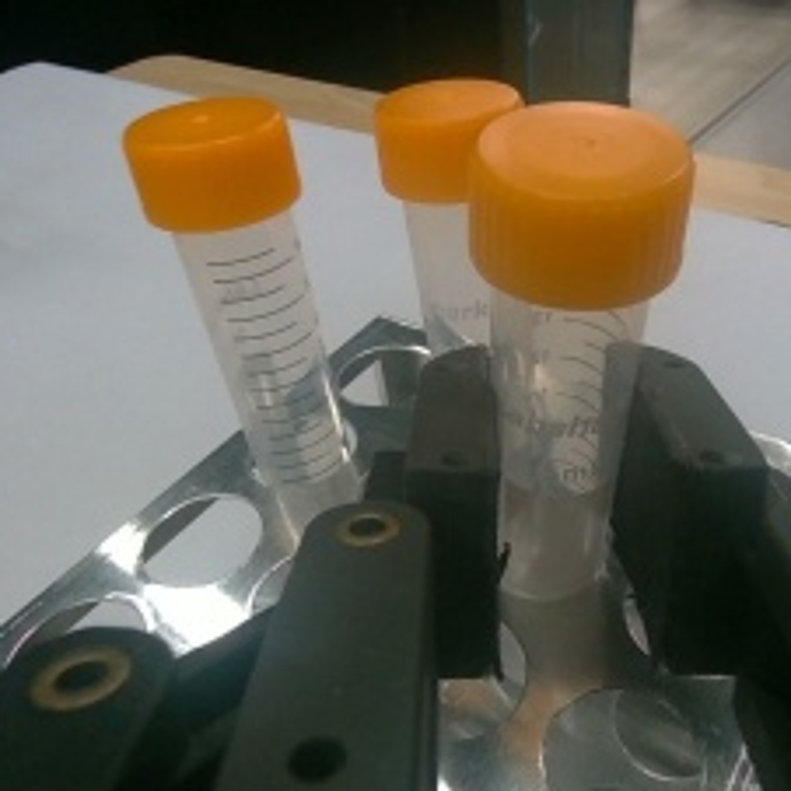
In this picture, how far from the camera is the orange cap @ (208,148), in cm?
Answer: 9.3 centimeters
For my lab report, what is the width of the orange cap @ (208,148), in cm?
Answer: 2.0 centimeters
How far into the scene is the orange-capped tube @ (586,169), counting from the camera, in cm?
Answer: 5.9 centimeters
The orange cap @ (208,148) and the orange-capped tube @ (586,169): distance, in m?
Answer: 0.056 meters
